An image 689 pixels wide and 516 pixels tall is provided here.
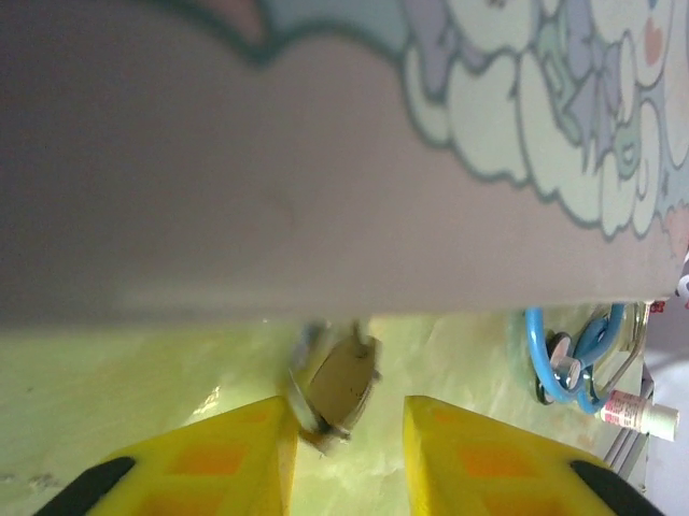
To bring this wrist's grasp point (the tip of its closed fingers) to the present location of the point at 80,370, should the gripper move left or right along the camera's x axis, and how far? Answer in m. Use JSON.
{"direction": "left", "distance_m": 0.051}

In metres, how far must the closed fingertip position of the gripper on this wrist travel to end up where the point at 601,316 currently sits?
0.300

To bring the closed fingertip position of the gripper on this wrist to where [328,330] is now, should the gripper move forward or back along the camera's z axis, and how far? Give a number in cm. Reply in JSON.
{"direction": "forward", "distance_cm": 2.9}

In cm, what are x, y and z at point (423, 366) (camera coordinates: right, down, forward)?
(3.0, 4.2, 16.2)

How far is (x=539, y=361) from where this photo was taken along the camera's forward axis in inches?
8.87

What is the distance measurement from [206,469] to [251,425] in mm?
11

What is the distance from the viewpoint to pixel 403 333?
15.1 cm

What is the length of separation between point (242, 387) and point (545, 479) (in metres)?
0.071

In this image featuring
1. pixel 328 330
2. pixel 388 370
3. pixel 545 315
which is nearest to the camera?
pixel 328 330

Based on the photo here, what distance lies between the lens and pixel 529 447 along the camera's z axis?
6.8 cm

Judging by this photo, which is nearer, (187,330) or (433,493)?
(433,493)

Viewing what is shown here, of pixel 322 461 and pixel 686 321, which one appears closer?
pixel 322 461

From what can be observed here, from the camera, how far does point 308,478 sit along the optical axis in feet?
0.412

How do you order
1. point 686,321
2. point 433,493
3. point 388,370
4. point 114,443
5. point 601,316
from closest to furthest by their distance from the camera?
1. point 433,493
2. point 114,443
3. point 388,370
4. point 601,316
5. point 686,321

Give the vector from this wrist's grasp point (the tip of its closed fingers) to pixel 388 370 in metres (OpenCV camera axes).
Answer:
(0.014, 0.009, 0.052)

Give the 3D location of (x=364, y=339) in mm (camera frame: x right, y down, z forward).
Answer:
(6, 25, 131)

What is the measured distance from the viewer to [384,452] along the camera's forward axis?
151mm

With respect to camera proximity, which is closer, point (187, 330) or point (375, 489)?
point (187, 330)

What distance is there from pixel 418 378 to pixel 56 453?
11.7 cm

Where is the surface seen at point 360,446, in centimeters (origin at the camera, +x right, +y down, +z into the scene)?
(0.5, 6.3, 14.1)

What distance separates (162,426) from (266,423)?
31mm

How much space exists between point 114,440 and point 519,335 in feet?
0.646

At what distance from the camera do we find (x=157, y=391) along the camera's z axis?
0.091 metres

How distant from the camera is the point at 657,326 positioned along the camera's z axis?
1.770 ft

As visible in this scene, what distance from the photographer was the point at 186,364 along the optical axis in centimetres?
9.5

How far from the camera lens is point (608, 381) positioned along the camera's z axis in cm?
35.8
